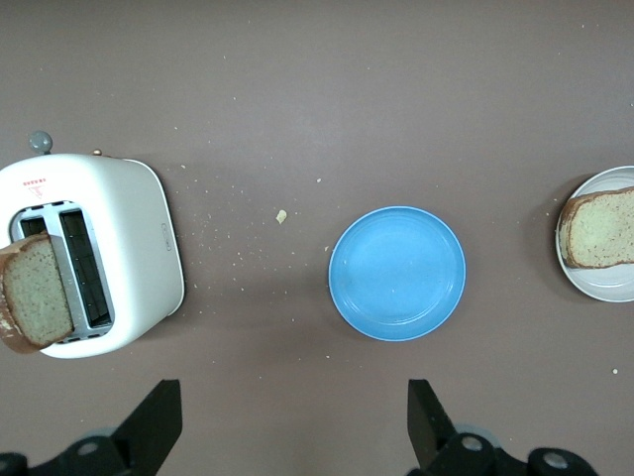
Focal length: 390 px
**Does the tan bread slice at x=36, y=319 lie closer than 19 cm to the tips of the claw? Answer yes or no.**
No

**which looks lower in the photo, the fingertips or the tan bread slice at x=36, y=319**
The fingertips

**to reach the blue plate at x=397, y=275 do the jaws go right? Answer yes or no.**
Yes

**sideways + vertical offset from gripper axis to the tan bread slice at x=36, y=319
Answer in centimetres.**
Left by 26.2 cm and down by 3.0 cm

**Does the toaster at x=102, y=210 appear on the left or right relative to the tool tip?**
Left

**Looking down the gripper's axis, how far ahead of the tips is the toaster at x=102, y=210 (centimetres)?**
24.1 cm

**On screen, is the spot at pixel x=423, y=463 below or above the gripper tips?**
Below

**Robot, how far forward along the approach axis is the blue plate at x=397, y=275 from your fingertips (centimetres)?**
40.5 cm

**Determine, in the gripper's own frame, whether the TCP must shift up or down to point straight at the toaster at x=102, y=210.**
Up

